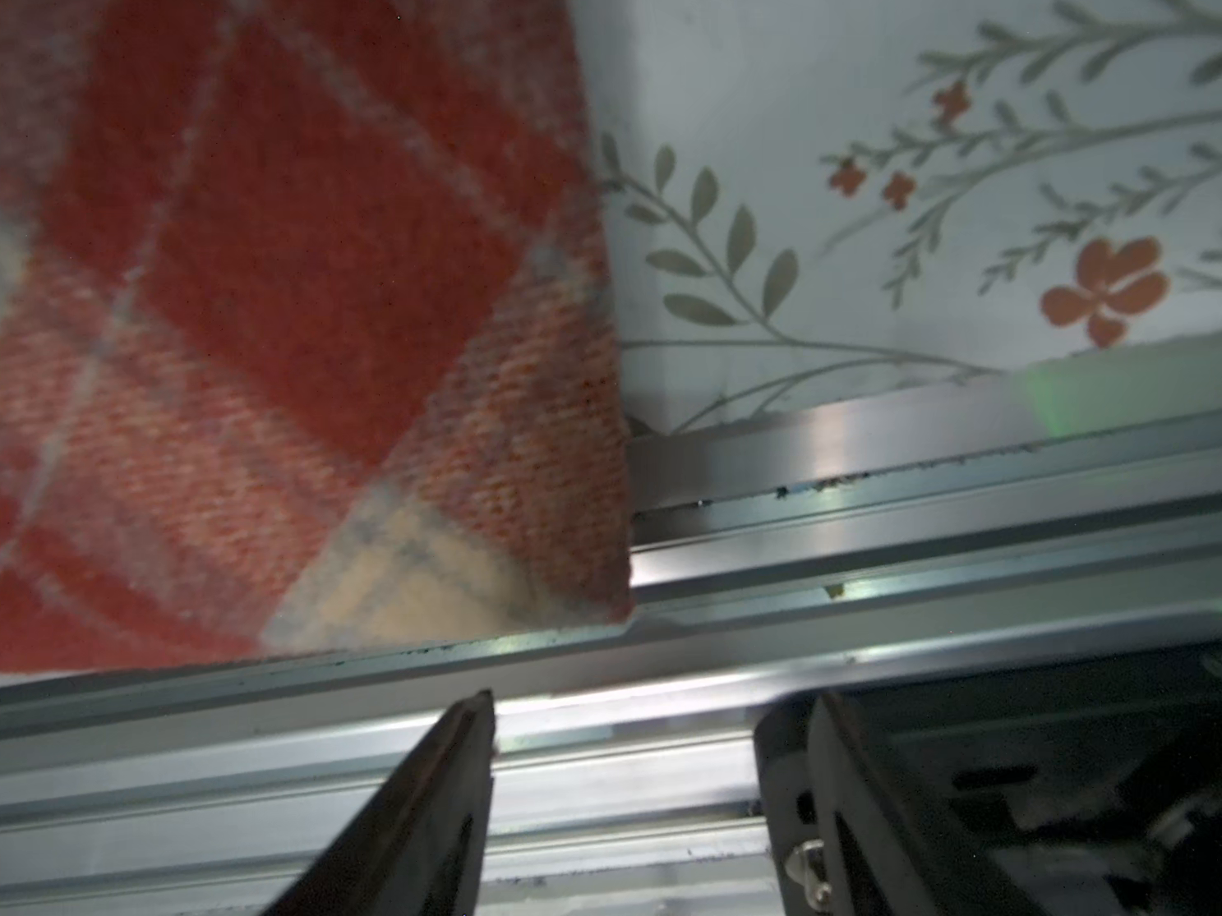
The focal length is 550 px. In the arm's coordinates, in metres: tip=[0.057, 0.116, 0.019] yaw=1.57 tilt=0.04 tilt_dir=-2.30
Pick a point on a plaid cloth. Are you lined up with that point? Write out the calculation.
Plaid cloth: pixel (260, 425)
Where the gripper would land: (673, 640)
Gap right in the picture ≈ -0.063 m
Gap up in the picture ≈ 0.049 m
Picture right, in the arm's axes = (cos(yaw), sin(yaw)) = (cos(1.57), sin(1.57)) = (0.001, 1.000)
Picture up, in the arm's axes = (-sin(yaw), cos(yaw)) = (-1.000, 0.001)
Move = gap right * picture right + gap up * picture up = -0.063 * (0.001, 1.000) + 0.049 * (-1.000, 0.001) = (-0.049, -0.063) m
New position = tip + move = (0.057, 0.116) + (-0.049, -0.063) = (0.008, 0.053) m
Distance to move = sqrt((-0.049)^2 + (-0.063)^2) = 0.080 m
Lined up (within 0.02 m)? 0.080 >= 0.02, so no
